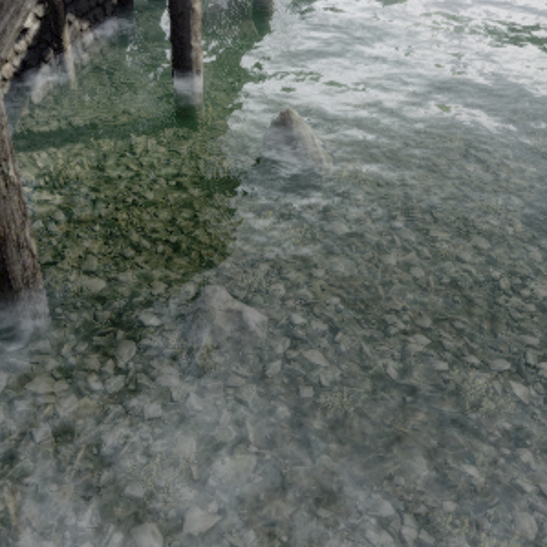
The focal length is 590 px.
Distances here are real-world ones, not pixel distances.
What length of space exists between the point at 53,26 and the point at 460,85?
6.77 m

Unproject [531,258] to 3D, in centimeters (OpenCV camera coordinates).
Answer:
(279, -17, 671)

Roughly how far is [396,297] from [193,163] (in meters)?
3.27

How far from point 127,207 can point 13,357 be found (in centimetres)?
248

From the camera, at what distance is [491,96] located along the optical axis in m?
10.1

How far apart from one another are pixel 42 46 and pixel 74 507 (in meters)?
6.84

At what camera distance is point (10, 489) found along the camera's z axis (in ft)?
13.0

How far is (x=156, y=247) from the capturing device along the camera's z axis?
6195 mm

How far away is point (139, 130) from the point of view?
26.7ft

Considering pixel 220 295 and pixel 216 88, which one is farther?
pixel 216 88

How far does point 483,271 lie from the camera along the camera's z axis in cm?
646

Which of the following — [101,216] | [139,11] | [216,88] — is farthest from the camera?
[139,11]

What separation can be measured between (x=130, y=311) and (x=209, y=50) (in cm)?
699

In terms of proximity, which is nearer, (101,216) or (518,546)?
(518,546)

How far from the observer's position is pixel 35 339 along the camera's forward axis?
496 cm

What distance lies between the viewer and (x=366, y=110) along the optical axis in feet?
30.8

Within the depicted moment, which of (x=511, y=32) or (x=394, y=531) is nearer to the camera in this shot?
(x=394, y=531)

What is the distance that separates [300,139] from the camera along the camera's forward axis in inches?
288

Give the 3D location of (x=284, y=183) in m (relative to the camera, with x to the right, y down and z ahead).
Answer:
(0.10, -1.16, 7.49)

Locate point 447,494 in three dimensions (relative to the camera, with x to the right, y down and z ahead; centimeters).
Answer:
(122, 158, 437)

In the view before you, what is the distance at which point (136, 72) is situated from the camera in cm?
963

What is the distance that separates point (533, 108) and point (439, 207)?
3747 millimetres

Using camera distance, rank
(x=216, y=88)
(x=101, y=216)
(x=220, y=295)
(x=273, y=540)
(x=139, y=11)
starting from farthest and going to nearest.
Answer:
1. (x=139, y=11)
2. (x=216, y=88)
3. (x=101, y=216)
4. (x=220, y=295)
5. (x=273, y=540)
